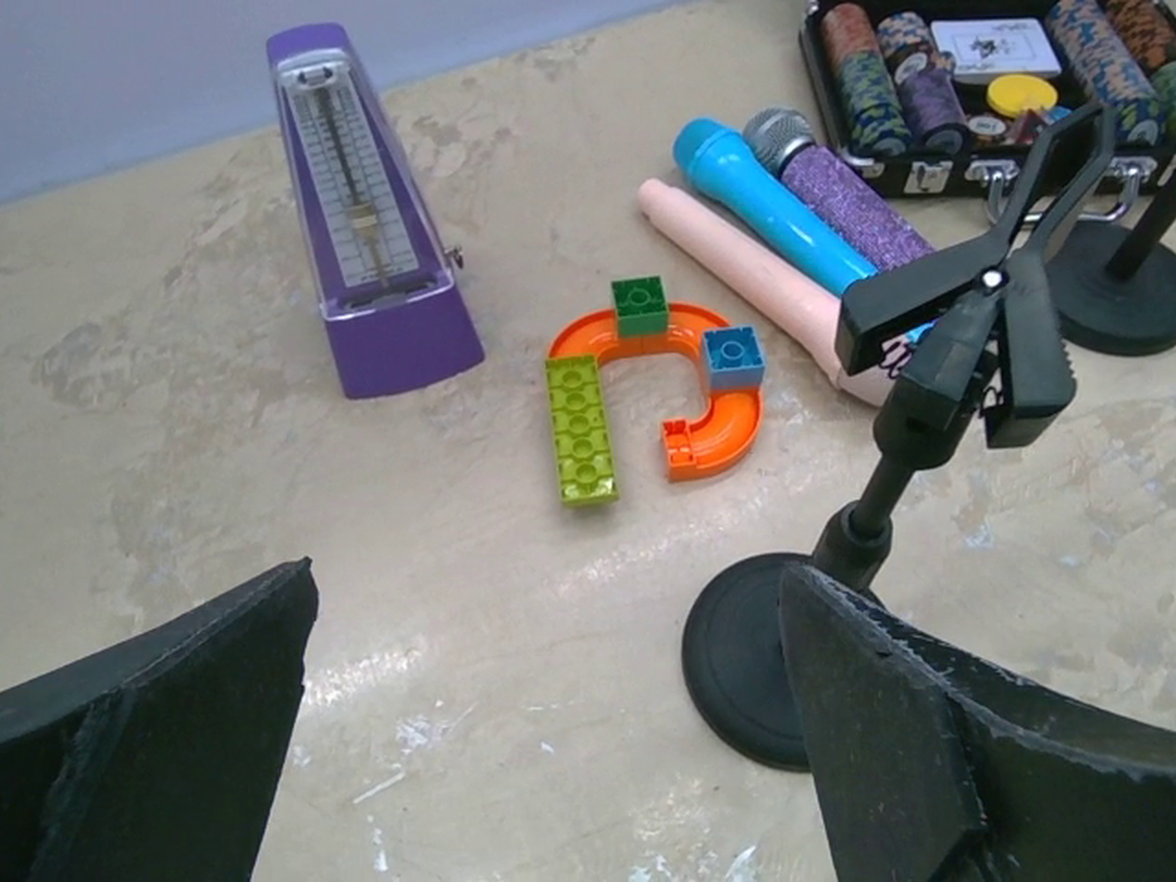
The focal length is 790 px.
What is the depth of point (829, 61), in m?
0.630
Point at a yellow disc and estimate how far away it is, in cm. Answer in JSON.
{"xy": [1022, 94], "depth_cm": 60.7}
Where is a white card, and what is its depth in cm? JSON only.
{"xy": [995, 41], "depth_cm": 64.0}
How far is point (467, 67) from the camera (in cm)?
69.6
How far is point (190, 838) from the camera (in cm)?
9.9
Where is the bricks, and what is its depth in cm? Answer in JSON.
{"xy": [640, 309], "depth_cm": 48.5}
